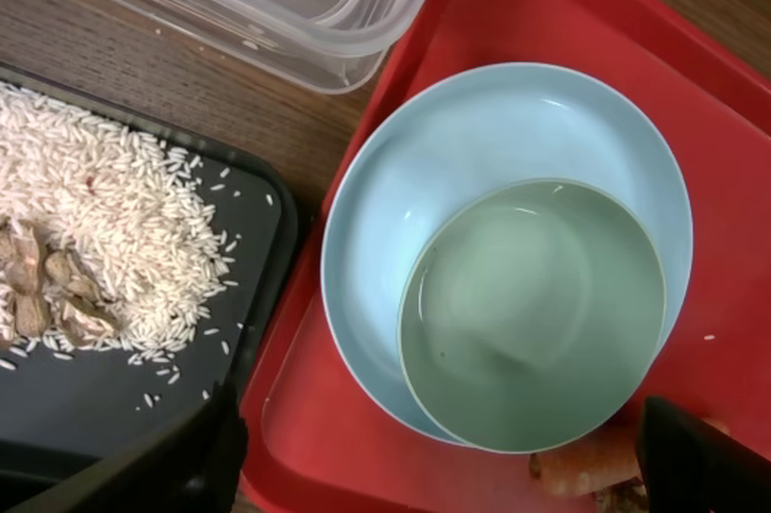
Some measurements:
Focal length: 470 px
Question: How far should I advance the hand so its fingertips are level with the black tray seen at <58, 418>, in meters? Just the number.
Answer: 0.083

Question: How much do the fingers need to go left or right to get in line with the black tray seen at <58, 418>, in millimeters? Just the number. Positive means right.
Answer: -171

